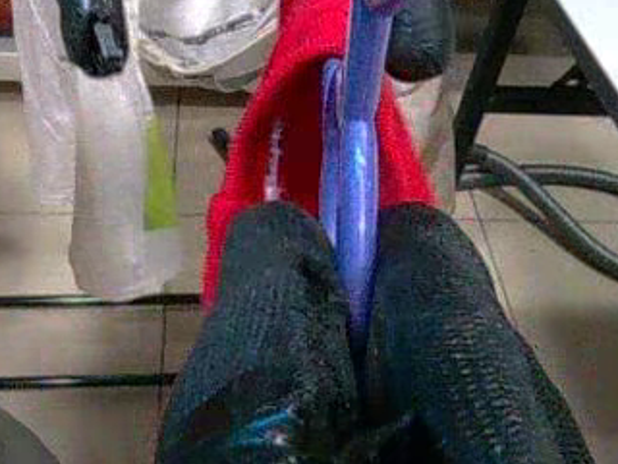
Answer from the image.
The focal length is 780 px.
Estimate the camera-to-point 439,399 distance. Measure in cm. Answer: 6.2 centimetres
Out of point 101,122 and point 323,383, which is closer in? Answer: point 323,383
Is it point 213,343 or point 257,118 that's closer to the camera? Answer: point 213,343
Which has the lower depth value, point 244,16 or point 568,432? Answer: point 568,432
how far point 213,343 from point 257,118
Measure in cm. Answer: 8.7 centimetres
